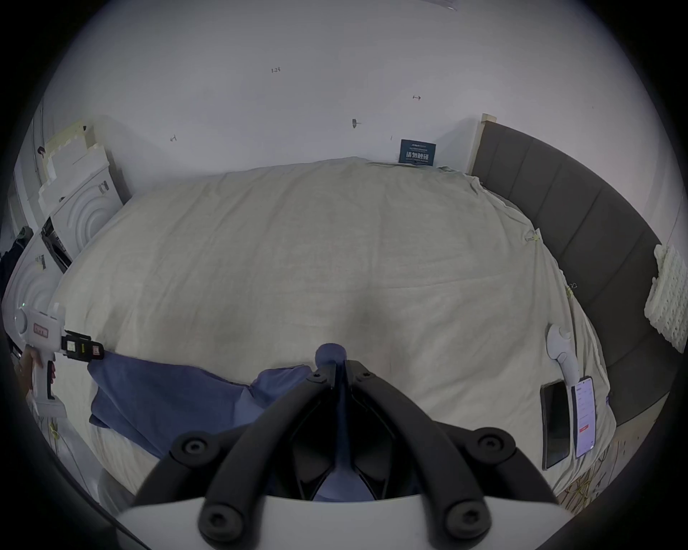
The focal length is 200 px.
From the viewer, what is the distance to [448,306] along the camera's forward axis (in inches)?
12.02

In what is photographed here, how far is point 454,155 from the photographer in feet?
2.670

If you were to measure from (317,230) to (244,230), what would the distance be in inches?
7.07

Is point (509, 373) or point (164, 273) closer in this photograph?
point (509, 373)

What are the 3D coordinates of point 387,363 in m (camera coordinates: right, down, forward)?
(0.058, 0.118, 0.252)

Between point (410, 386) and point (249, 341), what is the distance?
23.4 cm

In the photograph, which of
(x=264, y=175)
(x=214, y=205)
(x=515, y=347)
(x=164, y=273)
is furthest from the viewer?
(x=264, y=175)

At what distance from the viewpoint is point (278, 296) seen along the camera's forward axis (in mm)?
323

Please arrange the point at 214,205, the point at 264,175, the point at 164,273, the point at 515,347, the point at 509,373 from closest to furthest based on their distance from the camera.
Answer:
1. the point at 509,373
2. the point at 515,347
3. the point at 164,273
4. the point at 214,205
5. the point at 264,175

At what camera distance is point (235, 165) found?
33.70 inches

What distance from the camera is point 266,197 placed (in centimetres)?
56.3

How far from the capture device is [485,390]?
0.214m

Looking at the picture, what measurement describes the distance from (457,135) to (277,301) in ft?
3.486

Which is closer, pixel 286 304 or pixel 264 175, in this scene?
pixel 286 304

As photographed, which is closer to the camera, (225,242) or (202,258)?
(202,258)

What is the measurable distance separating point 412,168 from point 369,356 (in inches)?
31.75

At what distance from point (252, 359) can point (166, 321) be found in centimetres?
20.3

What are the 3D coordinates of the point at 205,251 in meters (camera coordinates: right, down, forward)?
(-0.319, -0.055, 0.396)

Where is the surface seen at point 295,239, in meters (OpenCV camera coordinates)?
(-0.103, -0.078, 0.420)

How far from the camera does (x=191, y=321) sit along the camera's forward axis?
0.924 ft

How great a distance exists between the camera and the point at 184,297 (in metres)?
0.312

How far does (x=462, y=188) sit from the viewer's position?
2.037ft

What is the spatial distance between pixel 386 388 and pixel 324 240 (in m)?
0.364
